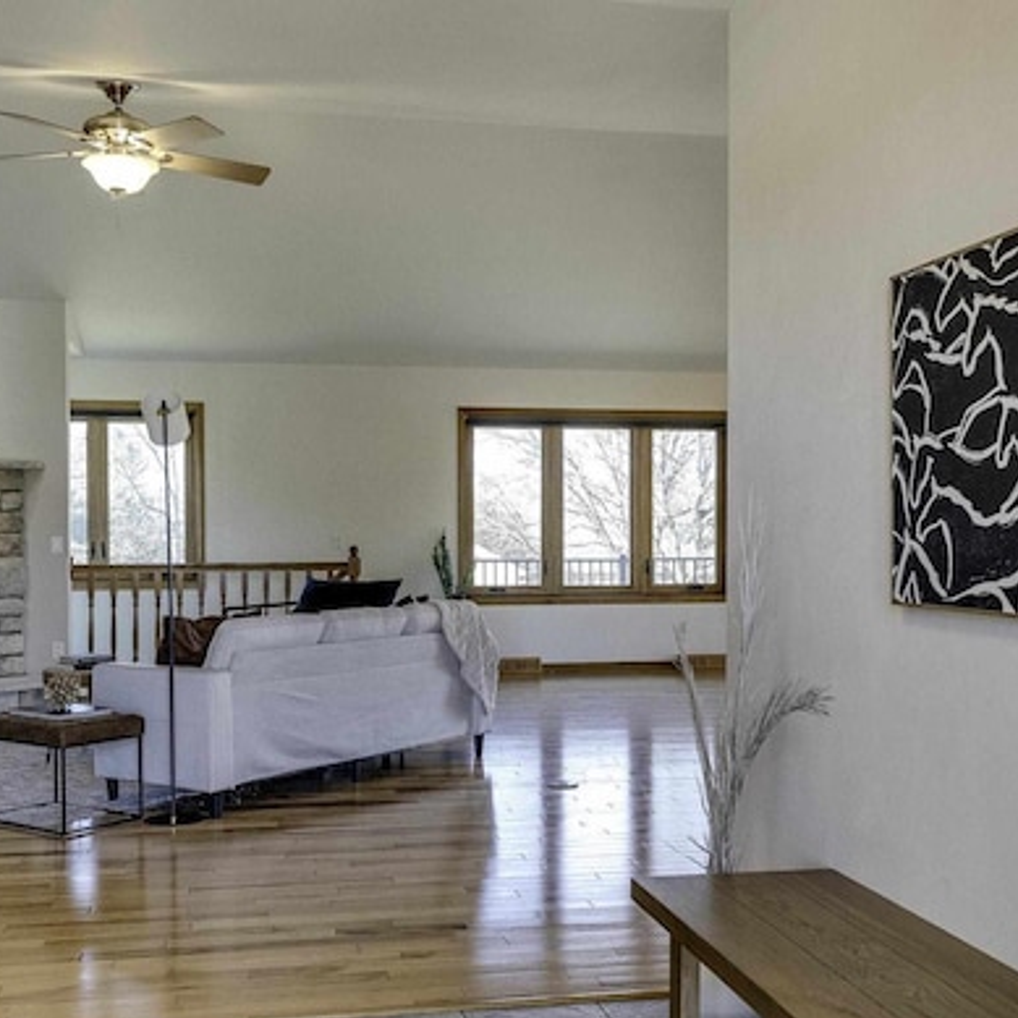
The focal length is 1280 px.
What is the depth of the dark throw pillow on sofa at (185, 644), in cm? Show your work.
Opposite edges: (156, 635), (215, 635)
True size ≈ 27.9 cm
Size in the image = 215 - 156 = 59 px
Depth = focal length · true size / size in the image = 1280 · 27.9 / 59 = 605.3 cm
